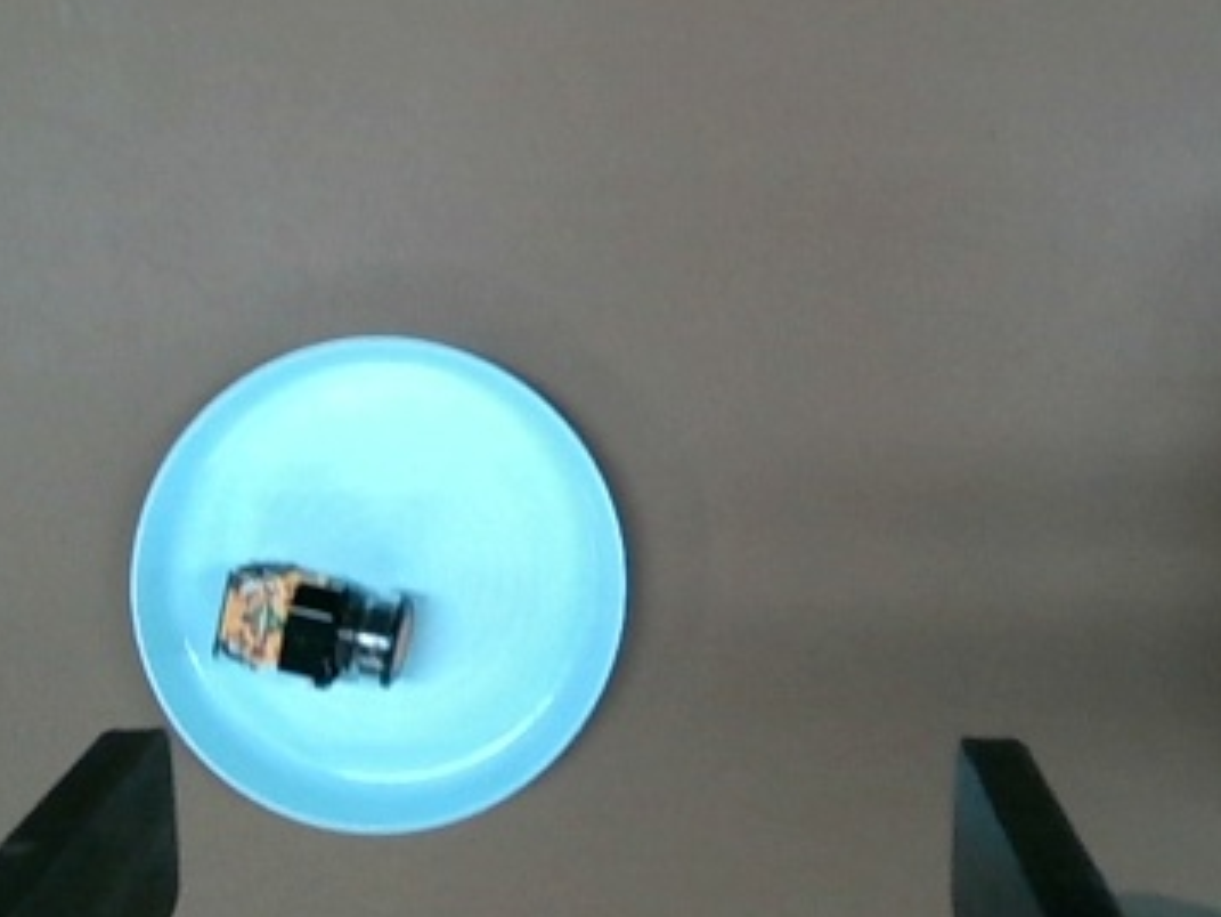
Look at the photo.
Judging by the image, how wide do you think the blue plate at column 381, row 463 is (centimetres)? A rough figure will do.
19 centimetres
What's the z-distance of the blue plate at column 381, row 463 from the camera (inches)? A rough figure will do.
20 inches
